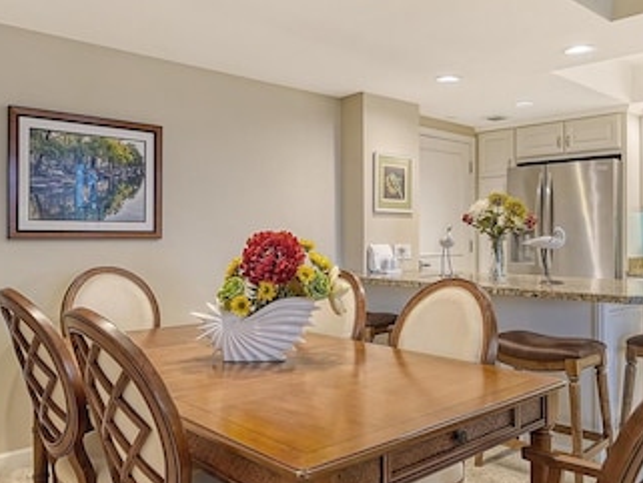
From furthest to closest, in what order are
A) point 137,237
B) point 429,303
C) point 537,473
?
point 137,237, point 429,303, point 537,473

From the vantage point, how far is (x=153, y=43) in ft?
10.7

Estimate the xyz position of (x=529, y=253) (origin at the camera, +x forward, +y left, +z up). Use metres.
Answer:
(5.25, -1.80, -0.10)

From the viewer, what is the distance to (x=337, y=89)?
14.0 feet

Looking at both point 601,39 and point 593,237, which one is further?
point 593,237

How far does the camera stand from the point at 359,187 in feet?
14.4

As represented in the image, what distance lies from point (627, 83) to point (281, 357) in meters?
3.96

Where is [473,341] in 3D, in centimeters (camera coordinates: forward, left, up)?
(206, -51, -34)

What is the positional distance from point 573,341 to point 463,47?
164 cm

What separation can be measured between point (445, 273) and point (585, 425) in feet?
3.98

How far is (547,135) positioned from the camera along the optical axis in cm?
521

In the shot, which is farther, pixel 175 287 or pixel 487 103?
pixel 487 103

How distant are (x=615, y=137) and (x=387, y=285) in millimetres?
2479

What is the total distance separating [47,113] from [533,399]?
264 cm

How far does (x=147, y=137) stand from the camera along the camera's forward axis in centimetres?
344

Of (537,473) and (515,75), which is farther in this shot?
(515,75)

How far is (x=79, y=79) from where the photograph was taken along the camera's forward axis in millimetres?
3209

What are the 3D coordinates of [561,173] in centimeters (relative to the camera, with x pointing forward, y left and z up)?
(503, -198, 56)

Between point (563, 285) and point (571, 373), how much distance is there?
56 cm

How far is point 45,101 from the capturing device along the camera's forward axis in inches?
122

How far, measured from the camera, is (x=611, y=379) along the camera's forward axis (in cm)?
302

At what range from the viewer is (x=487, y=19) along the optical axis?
2859mm

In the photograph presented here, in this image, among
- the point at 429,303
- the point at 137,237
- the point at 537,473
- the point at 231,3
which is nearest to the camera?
the point at 537,473
